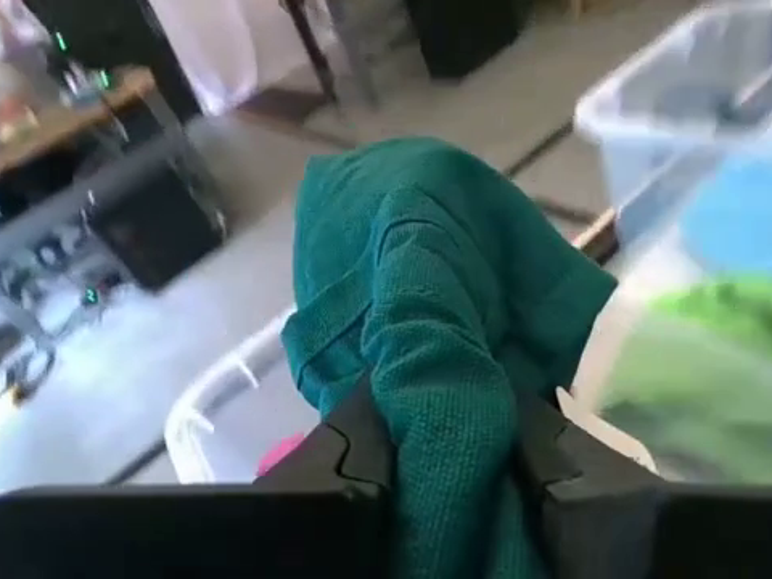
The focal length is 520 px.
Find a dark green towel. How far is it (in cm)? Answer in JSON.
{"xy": [430, 324], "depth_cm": 8.6}
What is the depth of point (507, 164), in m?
2.297
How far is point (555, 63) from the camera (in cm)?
288.3
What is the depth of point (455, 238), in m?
0.107
